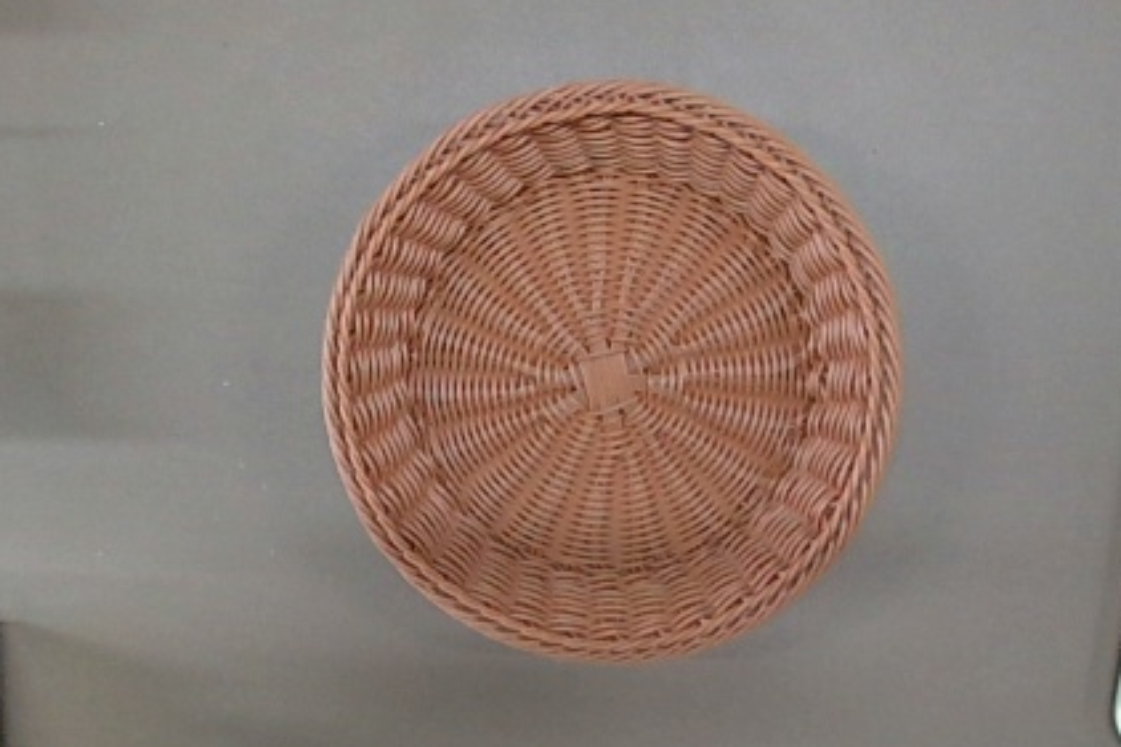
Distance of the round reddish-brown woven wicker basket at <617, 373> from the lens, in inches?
Approximately 22.3 in.
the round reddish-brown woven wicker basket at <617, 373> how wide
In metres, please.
Probably around 0.287 m.
